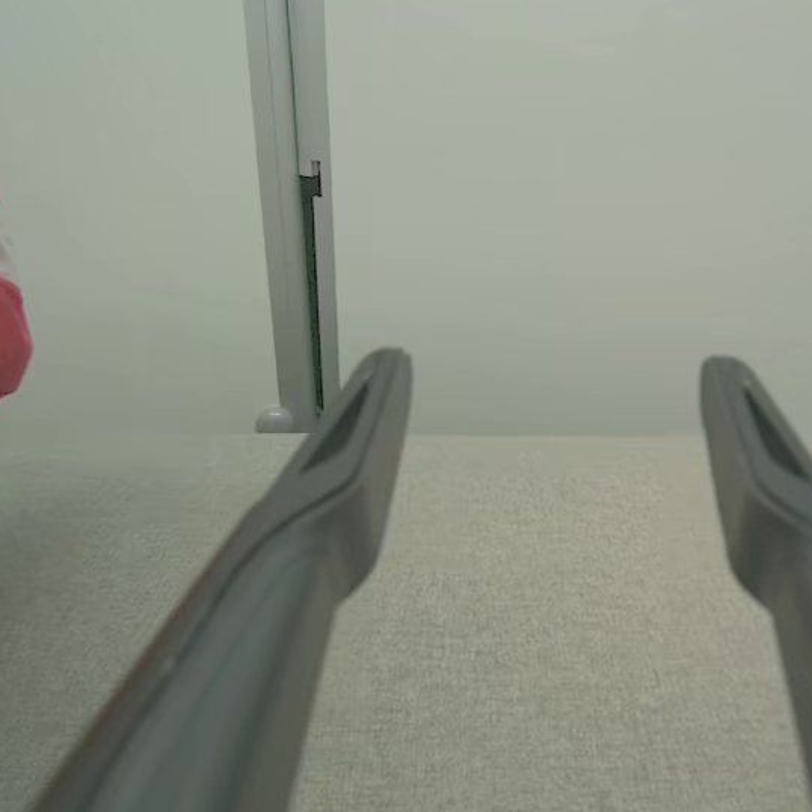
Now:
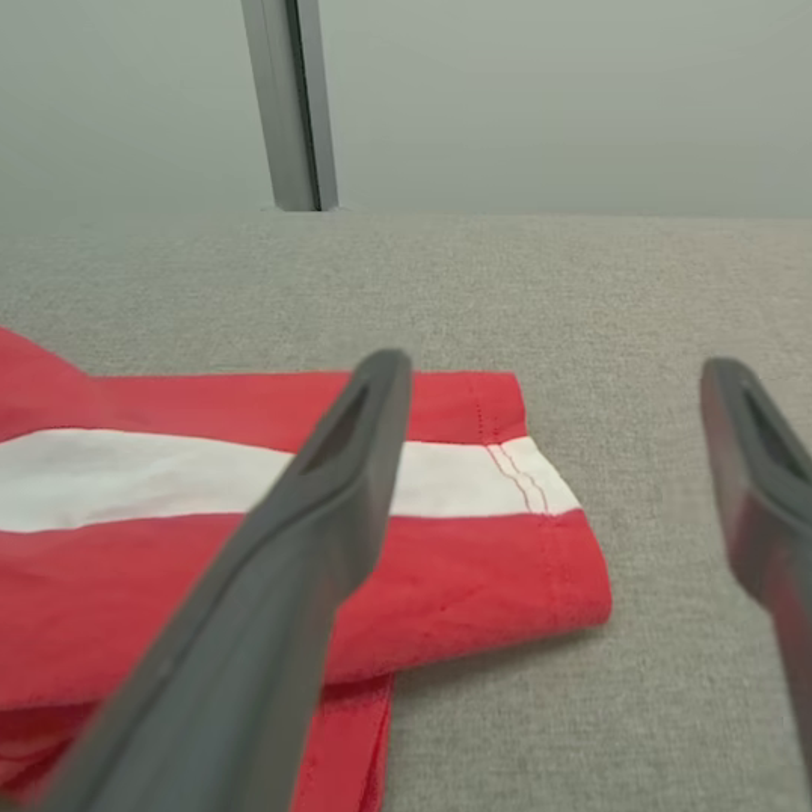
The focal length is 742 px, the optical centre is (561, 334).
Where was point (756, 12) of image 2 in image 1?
[732, 239]
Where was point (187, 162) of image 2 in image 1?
[200, 368]
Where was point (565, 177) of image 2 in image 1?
[558, 383]
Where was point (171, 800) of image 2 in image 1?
on the gripper
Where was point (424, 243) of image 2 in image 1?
[424, 478]
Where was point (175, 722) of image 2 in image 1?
on the gripper
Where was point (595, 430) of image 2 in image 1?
[583, 697]
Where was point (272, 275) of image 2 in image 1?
hidden
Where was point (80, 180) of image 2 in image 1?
[96, 384]
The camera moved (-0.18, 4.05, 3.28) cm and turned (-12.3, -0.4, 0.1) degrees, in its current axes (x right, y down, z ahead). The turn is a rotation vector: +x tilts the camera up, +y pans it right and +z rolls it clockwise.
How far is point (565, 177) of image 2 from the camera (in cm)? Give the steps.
Same point in image 1: (558, 383)
Lens distortion: small
Corrected for the turn = (558, 383) rotated by (12.3, 0.4, -0.1) degrees = (563, 223)
Disparity in y = 223 - 177 = 46 px
Pixels from centre = 223 - 334 = -111 px
Depth = (focal length × move down - pixels from centre × move ahead) / disparity = (742 × 4.05 - (-111) × 3.28) / 46 = (3005.1 - (-364.08)) / 46 = 3369.18 / 46 = 73.2 cm
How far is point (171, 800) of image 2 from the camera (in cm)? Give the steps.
Same point in image 1: it moves with the camera, so can't triangulate
Estimated depth ≈ 5.4 cm
